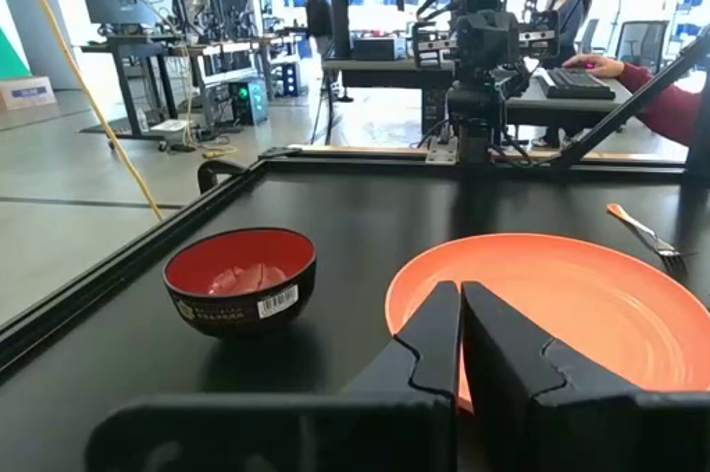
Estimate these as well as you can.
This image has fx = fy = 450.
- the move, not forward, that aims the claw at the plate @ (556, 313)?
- right 4.2 inches and down 5.7 inches
